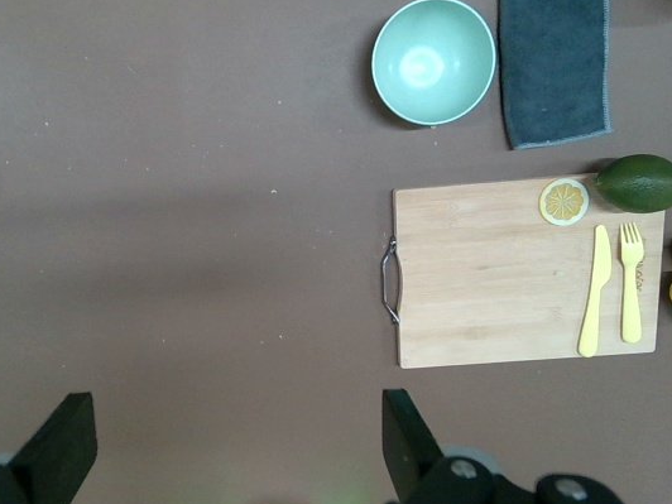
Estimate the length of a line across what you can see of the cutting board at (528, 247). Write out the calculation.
Actual span ≈ 23.7 cm
Endpoints: (524, 180), (536, 359)
Span in the image = √((536 - 524)² + (359 - 180)²) = 179 px
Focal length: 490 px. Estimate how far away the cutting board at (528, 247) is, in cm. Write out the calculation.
Depth = focal length · actual span / span in the image = 490 · 23.7 / 179 = 64.9 cm
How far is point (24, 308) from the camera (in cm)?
64.5
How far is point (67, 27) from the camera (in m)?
0.57
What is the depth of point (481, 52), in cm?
54.1
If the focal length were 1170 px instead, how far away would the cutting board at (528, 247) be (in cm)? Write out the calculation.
Depth = focal length · actual span / span in the image = 1170 · 23.7 / 179 = 154.9 cm
